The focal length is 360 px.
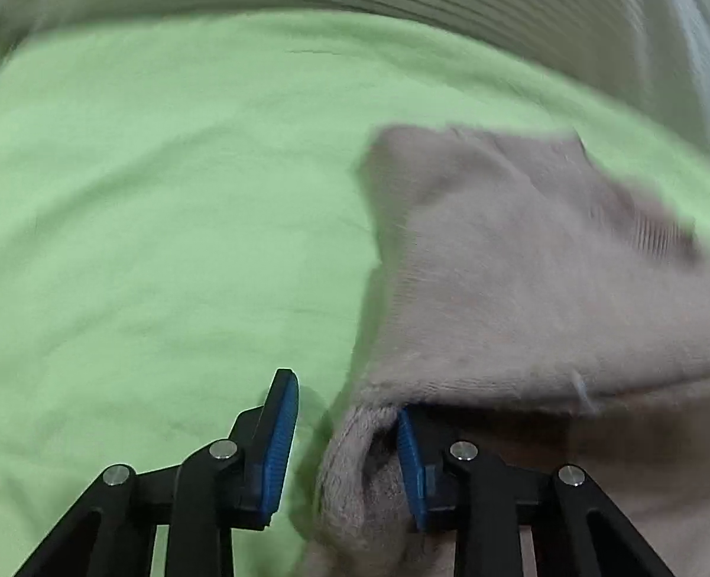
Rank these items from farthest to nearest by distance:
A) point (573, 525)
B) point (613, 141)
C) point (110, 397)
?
1. point (613, 141)
2. point (110, 397)
3. point (573, 525)

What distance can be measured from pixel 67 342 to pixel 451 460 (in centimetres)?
14.5

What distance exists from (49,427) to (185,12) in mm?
293

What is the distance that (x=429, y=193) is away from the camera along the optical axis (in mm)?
161

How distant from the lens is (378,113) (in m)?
0.20

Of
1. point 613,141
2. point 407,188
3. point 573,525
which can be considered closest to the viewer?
point 573,525

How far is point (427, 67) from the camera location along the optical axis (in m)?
0.23

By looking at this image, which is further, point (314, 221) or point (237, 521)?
point (314, 221)

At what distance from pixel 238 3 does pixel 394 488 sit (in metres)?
0.32

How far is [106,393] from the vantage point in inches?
4.28

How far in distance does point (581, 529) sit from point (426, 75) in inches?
10.41

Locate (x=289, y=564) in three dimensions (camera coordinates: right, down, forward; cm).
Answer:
(-2.1, 9.3, 9.4)

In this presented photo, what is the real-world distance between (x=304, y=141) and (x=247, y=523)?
17.8 centimetres

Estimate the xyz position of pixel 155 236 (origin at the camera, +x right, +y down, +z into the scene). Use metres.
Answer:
(-0.089, -0.023, 0.144)

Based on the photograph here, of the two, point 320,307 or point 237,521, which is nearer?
point 237,521

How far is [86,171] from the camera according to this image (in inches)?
5.66

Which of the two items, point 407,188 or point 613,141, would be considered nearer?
point 407,188

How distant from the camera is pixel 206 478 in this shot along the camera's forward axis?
6.6cm

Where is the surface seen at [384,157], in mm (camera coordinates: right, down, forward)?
(15, -67, 178)

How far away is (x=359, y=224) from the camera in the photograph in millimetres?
171

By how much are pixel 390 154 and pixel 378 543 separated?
0.553 ft

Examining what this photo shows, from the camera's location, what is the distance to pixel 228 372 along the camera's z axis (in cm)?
12.5

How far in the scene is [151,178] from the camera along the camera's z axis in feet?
0.51
